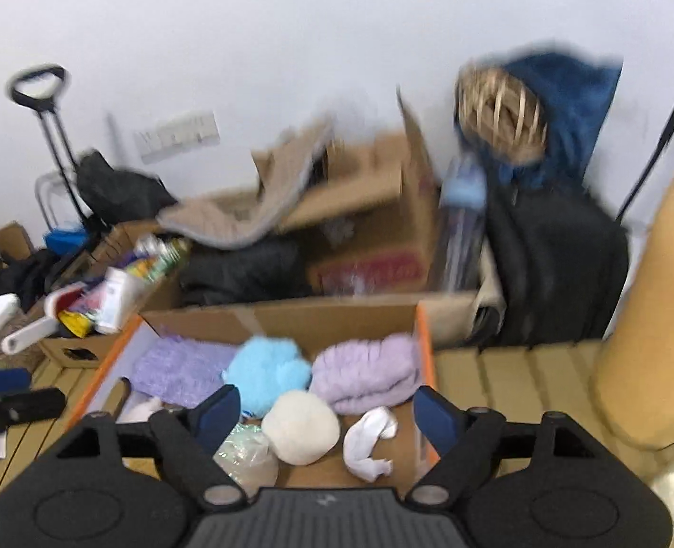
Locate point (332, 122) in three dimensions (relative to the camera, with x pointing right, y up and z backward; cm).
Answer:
(-0.6, 26.8, -58.4)

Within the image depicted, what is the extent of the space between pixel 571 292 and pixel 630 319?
1.013ft

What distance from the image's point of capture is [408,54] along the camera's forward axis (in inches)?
26.05

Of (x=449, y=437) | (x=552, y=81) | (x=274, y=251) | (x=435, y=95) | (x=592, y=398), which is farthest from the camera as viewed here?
(x=435, y=95)

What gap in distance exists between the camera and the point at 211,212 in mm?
515

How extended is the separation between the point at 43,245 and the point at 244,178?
0.909 metres

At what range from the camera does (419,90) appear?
70.6 centimetres

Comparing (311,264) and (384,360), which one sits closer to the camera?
(384,360)

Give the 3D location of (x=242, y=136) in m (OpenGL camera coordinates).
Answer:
(-0.228, 0.342, -0.805)

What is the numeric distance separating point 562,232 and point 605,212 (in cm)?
13.2

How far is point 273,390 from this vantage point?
0.303m

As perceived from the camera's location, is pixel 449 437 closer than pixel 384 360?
Yes

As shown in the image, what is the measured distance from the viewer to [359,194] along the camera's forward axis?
418 mm

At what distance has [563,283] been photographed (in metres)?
0.493

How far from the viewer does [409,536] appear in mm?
41

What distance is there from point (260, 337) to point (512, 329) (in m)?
0.267

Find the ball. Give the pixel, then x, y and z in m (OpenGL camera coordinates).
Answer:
(301, 426), at (-0.028, -0.118, -0.257)

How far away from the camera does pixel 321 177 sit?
1.815ft
